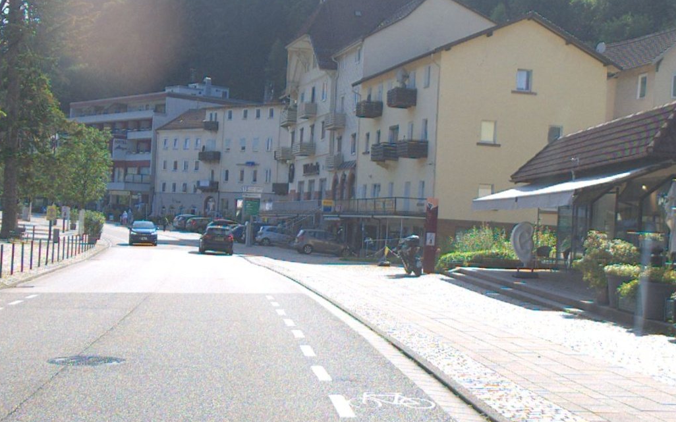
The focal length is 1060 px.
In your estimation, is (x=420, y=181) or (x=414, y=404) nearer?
(x=414, y=404)

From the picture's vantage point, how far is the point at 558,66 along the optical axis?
67.0 m

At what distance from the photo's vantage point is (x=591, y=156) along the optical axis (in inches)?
1172

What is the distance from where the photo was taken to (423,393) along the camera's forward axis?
33.0ft

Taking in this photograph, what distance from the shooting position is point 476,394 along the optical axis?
33.4 feet

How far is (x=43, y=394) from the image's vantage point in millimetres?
9439

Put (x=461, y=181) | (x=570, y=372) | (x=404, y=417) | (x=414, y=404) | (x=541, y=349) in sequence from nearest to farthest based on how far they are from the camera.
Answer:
(x=404, y=417) < (x=414, y=404) < (x=570, y=372) < (x=541, y=349) < (x=461, y=181)

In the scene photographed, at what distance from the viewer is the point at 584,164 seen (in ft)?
97.9

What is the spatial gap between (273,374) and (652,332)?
8147 mm

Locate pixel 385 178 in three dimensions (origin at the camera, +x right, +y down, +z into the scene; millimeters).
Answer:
(3268, -2141, 74259)

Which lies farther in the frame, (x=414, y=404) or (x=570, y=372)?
(x=570, y=372)

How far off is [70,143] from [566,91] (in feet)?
101

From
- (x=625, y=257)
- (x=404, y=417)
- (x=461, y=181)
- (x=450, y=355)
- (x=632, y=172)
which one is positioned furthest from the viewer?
(x=461, y=181)

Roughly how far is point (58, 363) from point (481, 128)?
56064mm

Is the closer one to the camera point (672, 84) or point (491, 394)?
point (491, 394)

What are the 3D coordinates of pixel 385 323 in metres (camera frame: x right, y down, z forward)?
(0.77, 1.75, 17.38)

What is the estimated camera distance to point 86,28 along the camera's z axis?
2388 inches

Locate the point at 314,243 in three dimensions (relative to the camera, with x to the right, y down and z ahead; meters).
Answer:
(-1.56, 2.01, 69.98)

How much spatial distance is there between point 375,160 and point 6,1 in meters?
26.9

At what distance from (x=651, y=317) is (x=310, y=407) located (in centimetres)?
1045

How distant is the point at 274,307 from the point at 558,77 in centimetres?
4994

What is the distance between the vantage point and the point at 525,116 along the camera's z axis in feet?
218

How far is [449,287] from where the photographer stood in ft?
97.3
